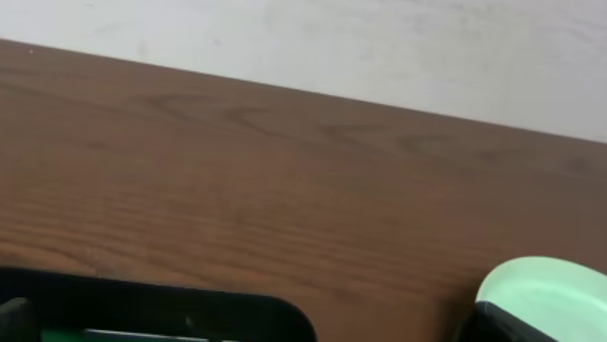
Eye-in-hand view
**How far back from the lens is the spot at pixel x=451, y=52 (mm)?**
626 mm from the camera.

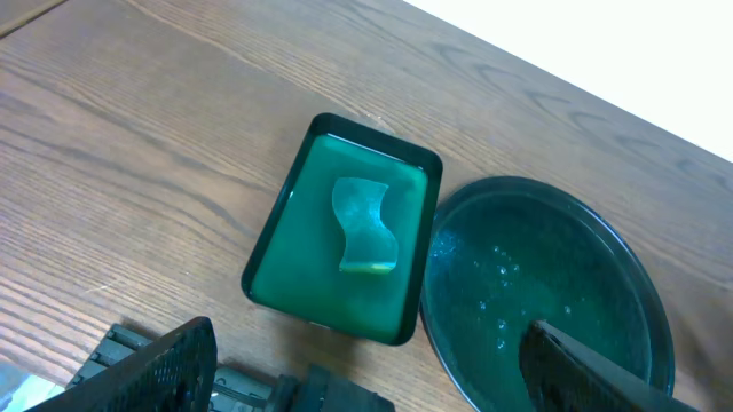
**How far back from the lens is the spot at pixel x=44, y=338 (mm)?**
342 mm from the camera.

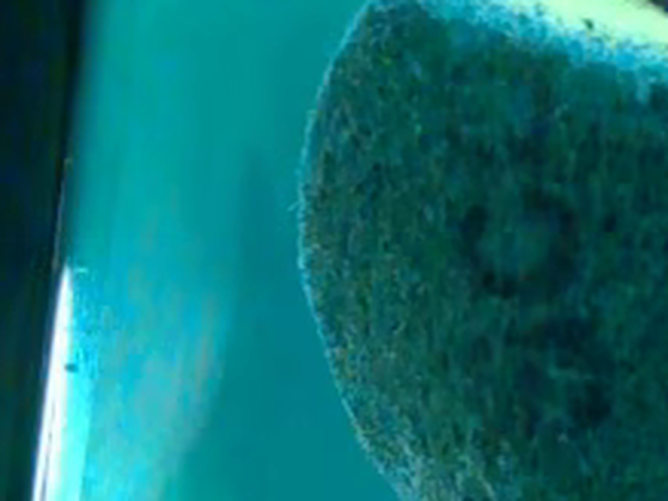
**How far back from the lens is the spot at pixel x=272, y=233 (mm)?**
233 mm from the camera.

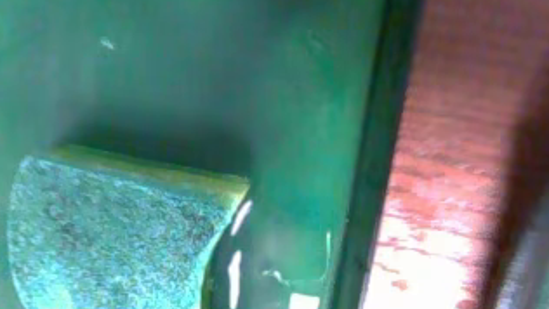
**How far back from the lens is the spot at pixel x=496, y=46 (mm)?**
169 mm from the camera.

